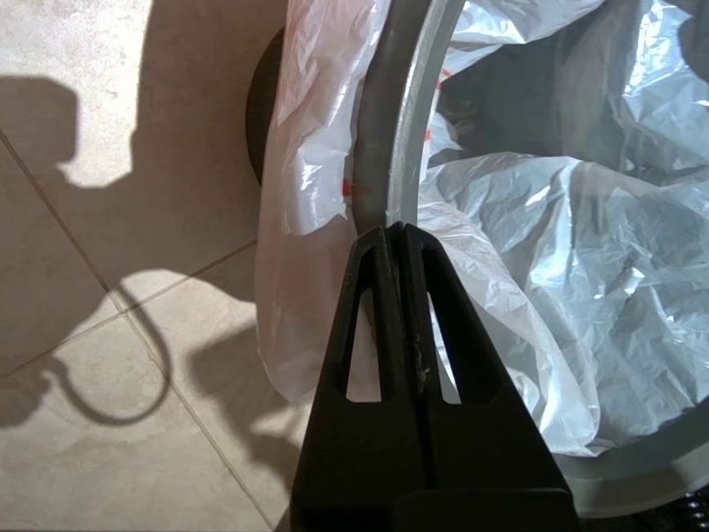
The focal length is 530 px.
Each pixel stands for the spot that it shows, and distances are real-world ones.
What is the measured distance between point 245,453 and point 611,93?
0.408 meters

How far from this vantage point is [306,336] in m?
0.154

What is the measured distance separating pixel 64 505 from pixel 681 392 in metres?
0.451

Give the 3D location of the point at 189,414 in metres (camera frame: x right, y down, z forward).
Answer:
(-0.143, 0.127, 0.442)

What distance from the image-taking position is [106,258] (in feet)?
1.244

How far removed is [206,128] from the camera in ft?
1.251

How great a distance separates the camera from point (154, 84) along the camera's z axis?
359 millimetres

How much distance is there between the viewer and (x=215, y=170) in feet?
1.289

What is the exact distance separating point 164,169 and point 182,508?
0.304 meters

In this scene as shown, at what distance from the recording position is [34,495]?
408 mm

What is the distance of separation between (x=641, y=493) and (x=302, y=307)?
0.158 metres

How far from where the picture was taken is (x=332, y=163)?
0.137 m

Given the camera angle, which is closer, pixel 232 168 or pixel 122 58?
pixel 122 58

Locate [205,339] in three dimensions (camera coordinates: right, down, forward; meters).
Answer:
(-0.125, 0.061, 0.428)

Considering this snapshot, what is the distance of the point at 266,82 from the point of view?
1.222 ft

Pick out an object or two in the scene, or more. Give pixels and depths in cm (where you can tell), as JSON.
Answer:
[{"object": "new bag", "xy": [622, 238], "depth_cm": 24.6}, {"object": "grey hoop", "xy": [386, 132]}]

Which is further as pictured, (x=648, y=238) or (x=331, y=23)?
(x=648, y=238)

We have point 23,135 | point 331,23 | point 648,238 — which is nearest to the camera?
point 331,23
